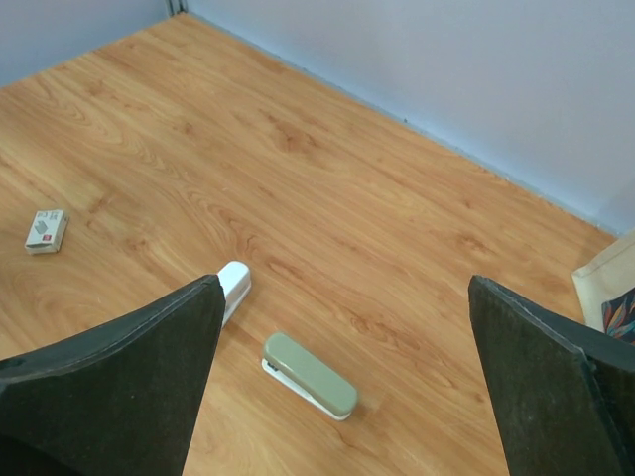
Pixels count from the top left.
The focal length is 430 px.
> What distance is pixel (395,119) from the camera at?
Pixel (395,119) appears at a camera distance of 72.6 cm.
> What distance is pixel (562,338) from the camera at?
Pixel (562,338) appears at a camera distance of 8.5 cm.
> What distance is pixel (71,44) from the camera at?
Pixel (71,44) appears at a camera distance of 81.0 cm.
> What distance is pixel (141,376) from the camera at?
Pixel (141,376) appears at a camera distance of 9.5 cm.
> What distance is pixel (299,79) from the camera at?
Pixel (299,79) appears at a camera distance of 77.3 cm.
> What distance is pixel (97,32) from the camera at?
Pixel (97,32) appears at a camera distance of 83.5 cm.
